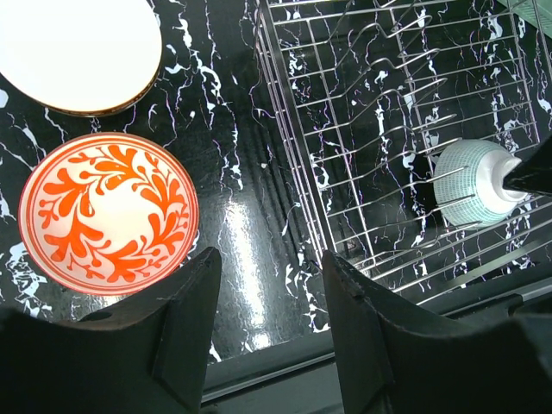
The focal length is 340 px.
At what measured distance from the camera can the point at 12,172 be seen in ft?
0.968

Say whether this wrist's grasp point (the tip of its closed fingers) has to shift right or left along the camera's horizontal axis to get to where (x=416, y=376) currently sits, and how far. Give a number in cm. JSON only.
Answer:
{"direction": "right", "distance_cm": 2.6}

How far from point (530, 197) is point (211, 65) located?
479 millimetres

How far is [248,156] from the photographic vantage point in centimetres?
36.0

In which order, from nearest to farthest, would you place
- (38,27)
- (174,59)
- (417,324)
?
(417,324) → (38,27) → (174,59)

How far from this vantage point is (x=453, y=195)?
376 mm

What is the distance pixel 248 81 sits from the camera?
0.361 metres

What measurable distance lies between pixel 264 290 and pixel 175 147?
176 millimetres

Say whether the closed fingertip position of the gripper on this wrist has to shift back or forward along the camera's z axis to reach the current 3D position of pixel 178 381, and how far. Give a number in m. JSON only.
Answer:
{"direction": "back", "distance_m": 0.065}

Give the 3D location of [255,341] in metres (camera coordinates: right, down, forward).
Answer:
(-0.023, 0.141, 0.361)

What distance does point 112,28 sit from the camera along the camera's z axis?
25.4 centimetres

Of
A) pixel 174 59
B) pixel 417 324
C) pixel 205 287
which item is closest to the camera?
pixel 417 324

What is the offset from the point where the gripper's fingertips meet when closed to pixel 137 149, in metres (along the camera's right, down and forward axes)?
(-0.105, -0.065, 0.106)

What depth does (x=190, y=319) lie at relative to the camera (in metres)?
0.094

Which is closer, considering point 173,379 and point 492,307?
point 173,379

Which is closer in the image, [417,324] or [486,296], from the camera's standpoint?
[417,324]

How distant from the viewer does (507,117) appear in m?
0.474

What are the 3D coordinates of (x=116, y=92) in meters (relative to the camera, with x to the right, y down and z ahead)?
(-0.122, -0.089, 0.252)

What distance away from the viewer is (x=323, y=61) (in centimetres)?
38.8

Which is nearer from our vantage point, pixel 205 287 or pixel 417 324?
pixel 417 324

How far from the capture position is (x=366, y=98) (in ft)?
1.327

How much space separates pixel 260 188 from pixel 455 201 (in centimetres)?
21.8

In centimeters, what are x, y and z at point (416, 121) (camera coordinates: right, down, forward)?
(17.7, -11.3, 42.6)

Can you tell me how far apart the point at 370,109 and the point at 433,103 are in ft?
0.316

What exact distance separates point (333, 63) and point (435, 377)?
1.292 feet

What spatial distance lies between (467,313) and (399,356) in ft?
1.535

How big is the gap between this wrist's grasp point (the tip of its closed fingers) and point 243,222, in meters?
0.211
